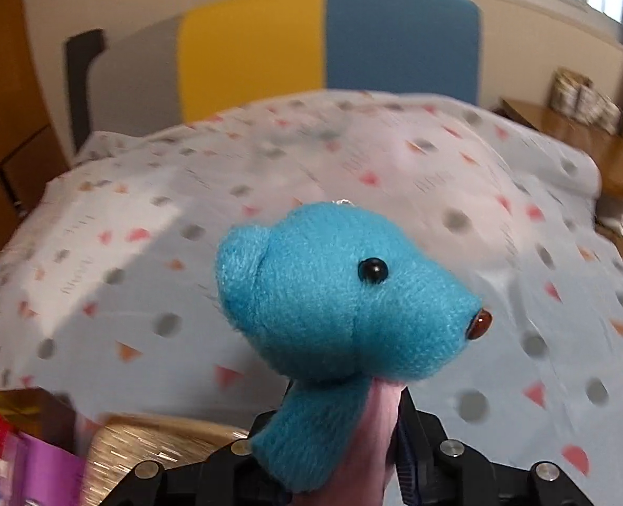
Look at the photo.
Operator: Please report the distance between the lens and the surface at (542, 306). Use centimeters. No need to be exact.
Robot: I'd estimate 29 cm.
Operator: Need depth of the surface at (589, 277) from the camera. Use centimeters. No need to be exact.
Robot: I'd say 32 cm.
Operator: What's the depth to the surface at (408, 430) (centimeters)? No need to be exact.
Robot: Looks like 8 cm.
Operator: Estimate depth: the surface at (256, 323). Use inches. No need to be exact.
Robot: 3 in from the camera.
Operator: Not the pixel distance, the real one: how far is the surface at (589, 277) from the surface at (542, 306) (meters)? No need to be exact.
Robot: Best guess: 0.13 m.
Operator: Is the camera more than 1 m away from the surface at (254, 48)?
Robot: No.
